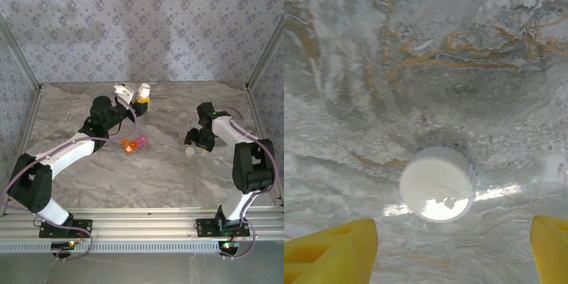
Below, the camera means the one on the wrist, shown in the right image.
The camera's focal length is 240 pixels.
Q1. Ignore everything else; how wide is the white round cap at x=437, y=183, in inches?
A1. 1.6

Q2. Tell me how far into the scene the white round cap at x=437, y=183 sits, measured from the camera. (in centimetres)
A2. 12.5

